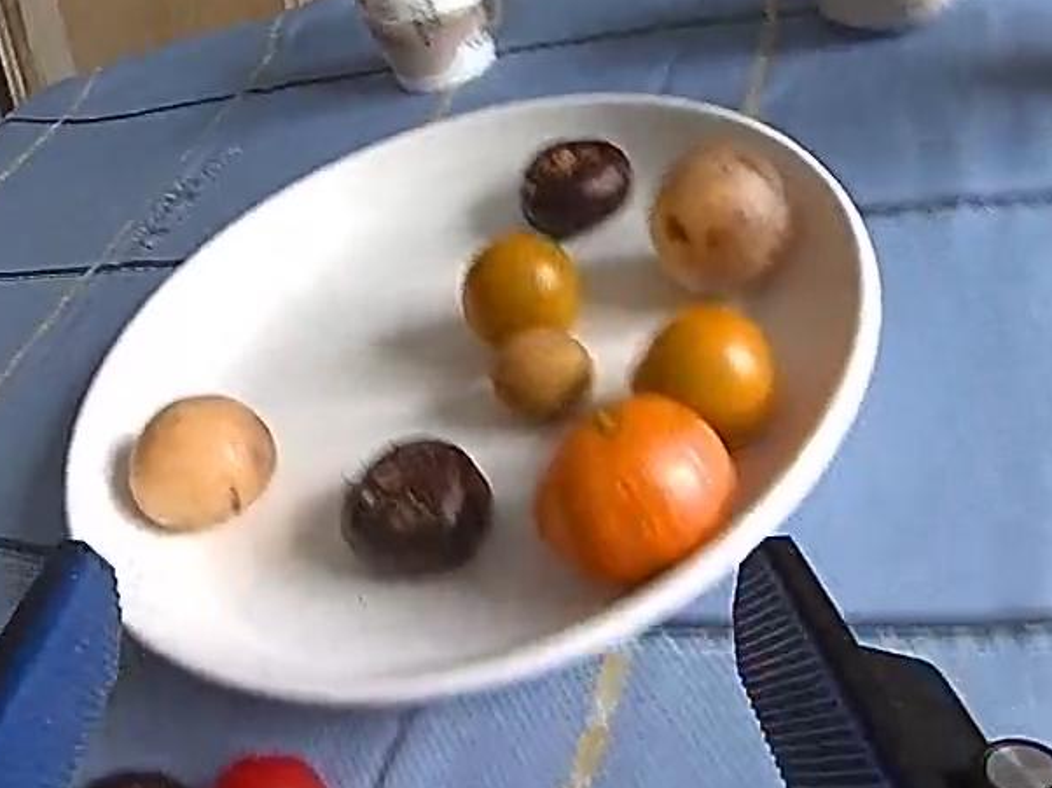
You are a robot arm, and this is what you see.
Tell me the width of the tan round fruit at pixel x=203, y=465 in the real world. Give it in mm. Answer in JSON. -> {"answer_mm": 47}
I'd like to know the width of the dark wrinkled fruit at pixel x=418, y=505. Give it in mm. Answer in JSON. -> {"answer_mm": 41}
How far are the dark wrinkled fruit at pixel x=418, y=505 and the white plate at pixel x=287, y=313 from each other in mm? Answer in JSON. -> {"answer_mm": 144}
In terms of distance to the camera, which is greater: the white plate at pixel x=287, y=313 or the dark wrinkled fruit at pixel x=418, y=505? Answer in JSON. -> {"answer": "white plate"}
